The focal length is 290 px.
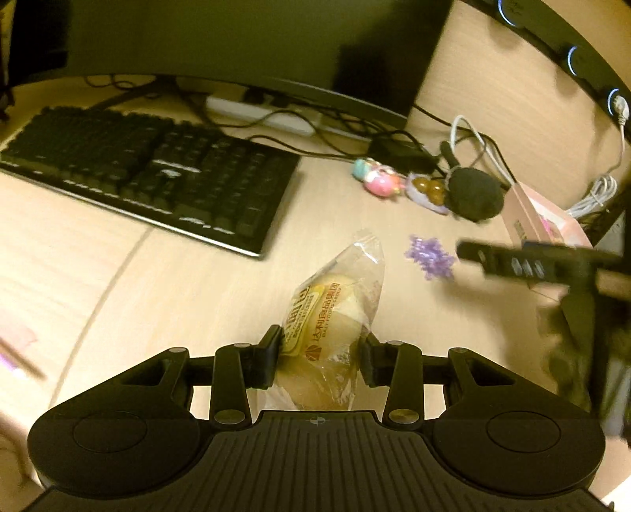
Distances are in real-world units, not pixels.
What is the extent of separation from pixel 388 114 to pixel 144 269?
303 mm

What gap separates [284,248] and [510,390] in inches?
9.36

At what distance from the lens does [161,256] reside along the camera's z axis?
0.785 feet

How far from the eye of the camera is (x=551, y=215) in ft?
1.410

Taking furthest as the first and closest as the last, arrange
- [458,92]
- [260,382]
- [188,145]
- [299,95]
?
[458,92]
[299,95]
[188,145]
[260,382]

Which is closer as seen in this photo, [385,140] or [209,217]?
[209,217]

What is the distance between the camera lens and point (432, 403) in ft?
0.692

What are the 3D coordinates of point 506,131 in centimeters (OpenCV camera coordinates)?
(33.5, -22.9, 40.4)

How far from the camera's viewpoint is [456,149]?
0.458 meters

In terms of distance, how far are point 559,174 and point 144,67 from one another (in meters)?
0.739

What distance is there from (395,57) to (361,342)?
11.74 inches

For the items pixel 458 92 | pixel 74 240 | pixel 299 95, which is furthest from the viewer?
pixel 458 92

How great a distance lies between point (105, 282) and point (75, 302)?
0.034 meters

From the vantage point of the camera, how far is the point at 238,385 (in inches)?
3.01

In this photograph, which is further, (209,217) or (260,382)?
(209,217)

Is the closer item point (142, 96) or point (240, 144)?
point (240, 144)

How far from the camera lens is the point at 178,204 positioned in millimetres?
240

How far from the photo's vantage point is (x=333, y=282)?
0.469 feet

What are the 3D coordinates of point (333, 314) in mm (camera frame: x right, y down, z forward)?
(8, 23, 131)

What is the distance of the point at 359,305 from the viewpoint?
13.6 centimetres

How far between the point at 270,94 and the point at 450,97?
0.290 metres

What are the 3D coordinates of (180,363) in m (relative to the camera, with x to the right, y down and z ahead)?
(-0.042, 0.032, 0.083)

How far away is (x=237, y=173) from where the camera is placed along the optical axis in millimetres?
273
